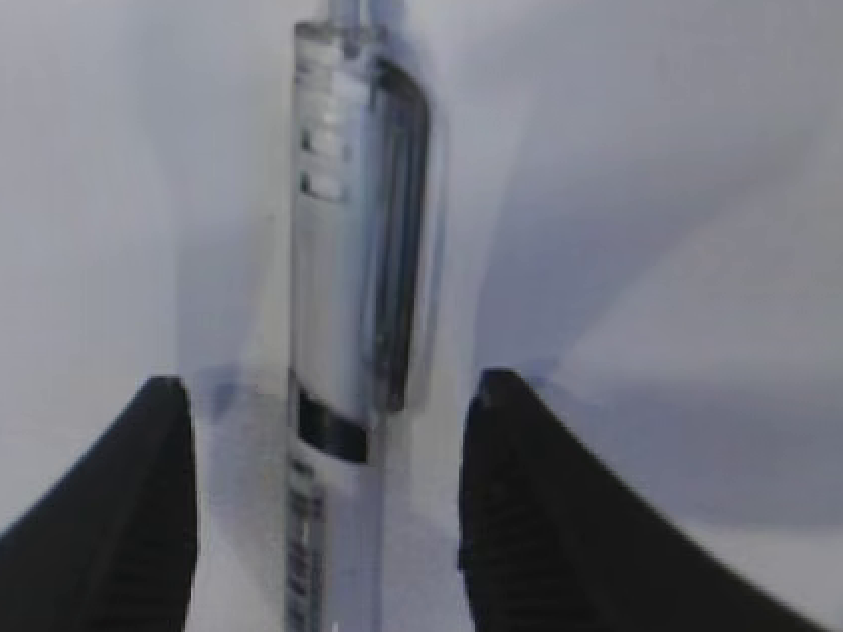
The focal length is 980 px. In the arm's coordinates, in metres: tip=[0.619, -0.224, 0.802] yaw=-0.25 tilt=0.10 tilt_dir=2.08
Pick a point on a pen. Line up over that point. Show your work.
Pen: at (349, 335)
Spot straight below the gripper: (323, 401)
Gap right in the picture ≈ 0.004 m
Gap up in the picture ≈ 0.010 m
Picture right, in the arm's axes = (cos(yaw), sin(yaw)) = (cos(-0.25), sin(-0.25)) = (0.969, -0.247)
Picture up, in the arm's axes = (-sin(yaw), cos(yaw)) = (0.247, 0.969)
Move = gap right * picture right + gap up * picture up = 0.004 * (0.969, -0.247) + 0.010 * (0.247, 0.969) = (0.006, 0.009) m
New position = tip + move = (0.619, -0.224) + (0.006, 0.009) = (0.625, -0.215) m
Distance to move = sqrt(0.006^2 + 0.009^2) = 0.011 m
Lined up before the move (within 0.02 m)? 0.011 < 0.02, so yes
